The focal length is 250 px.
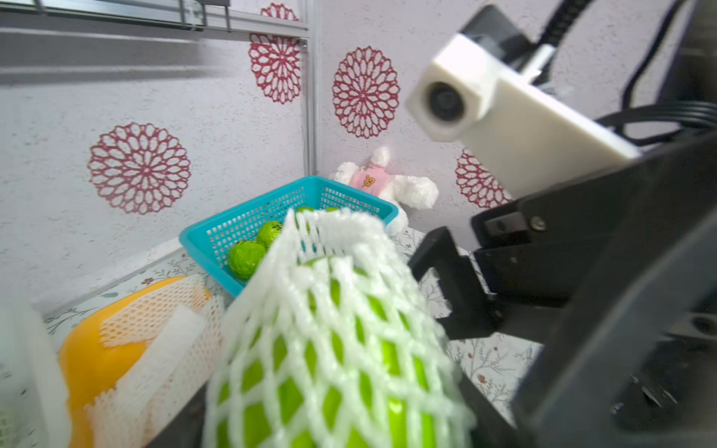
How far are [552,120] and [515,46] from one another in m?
0.030

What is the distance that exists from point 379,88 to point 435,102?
22.36 inches

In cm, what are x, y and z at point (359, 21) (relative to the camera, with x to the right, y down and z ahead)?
(4.3, -43.5, 58.1)

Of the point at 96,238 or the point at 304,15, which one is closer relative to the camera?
the point at 96,238

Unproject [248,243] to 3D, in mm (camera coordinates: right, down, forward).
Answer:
(-172, 39, 466)

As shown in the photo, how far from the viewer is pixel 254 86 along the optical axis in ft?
2.000

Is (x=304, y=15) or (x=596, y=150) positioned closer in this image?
(x=596, y=150)

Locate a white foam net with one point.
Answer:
(330,279)

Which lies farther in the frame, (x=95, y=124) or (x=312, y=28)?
(x=312, y=28)

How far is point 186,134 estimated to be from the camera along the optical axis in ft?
1.713

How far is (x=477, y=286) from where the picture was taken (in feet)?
0.468

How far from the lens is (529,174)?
11.0 cm

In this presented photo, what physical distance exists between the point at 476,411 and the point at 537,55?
11.2 centimetres

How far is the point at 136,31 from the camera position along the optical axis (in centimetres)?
41.4

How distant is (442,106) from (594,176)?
2.37 inches

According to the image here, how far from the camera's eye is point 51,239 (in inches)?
16.02

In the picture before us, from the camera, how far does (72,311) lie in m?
0.411

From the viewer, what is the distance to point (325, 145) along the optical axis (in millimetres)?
789
